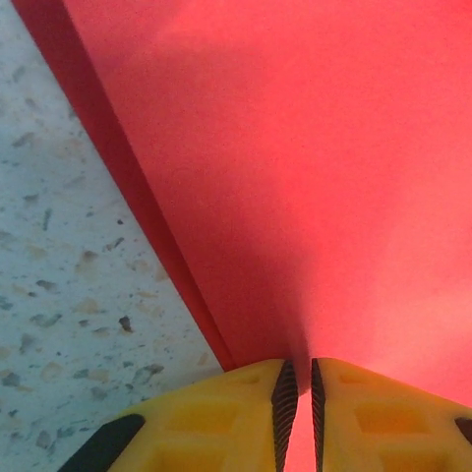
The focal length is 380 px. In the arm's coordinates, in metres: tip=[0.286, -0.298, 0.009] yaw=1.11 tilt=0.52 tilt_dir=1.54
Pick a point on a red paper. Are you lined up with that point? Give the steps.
Red paper: pixel (328, 147)
Spot straight below the gripper: (298, 376)
Gap right in the picture ~ 0.006 m
Gap up in the picture ~ 0.053 m
Picture right, in the arm's axes = (cos(yaw), sin(yaw)) = (cos(1.11), sin(1.11)) = (0.445, 0.896)
Picture up, in the arm's axes = (-sin(yaw), cos(yaw)) = (-0.896, 0.445)
Move = gap right * picture right + gap up * picture up = 0.006 * (0.445, 0.896) + 0.053 * (-0.896, 0.445) = (-0.045, 0.029) m
Target = tip + move = (0.286, -0.298) + (-0.045, 0.029) = (0.241, -0.269) m
Length of the move = sqrt((-0.045)**2 + 0.029**2) = 0.054 m
Lined up (within 0.02 m)? 0.054 >= 0.02, so no
